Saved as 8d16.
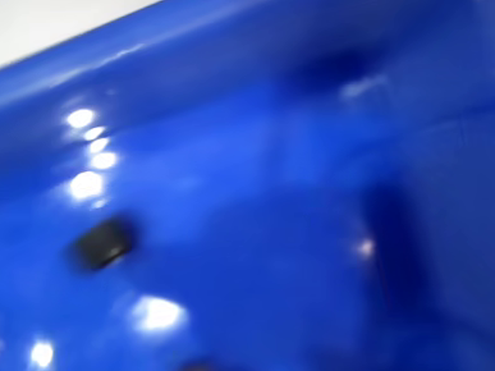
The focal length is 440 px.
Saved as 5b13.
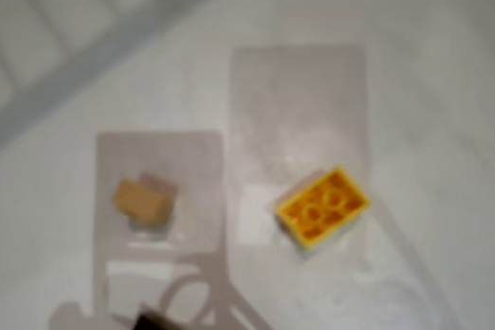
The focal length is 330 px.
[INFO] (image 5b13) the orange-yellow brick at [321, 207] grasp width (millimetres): 16
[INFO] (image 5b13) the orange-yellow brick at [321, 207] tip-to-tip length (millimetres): 24
